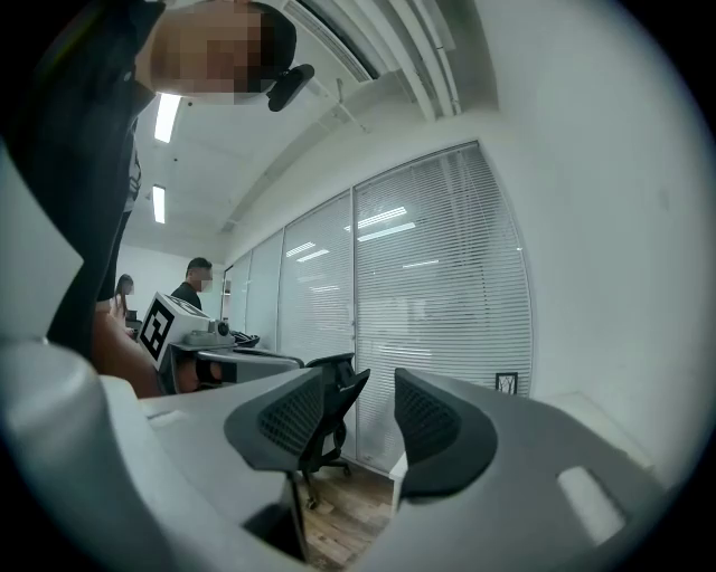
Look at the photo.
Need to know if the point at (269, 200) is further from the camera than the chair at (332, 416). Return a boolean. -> True
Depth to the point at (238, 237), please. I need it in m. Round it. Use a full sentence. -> The point at (238, 237) has a depth from the camera of 3.50 m.
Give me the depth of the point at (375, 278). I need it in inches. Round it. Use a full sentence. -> The depth of the point at (375, 278) is 49 in.
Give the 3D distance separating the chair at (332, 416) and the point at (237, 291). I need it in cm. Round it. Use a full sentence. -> As the crow flies, the chair at (332, 416) to the point at (237, 291) is 338 cm.
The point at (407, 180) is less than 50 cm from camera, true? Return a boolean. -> False
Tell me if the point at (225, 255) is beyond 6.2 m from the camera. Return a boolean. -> False
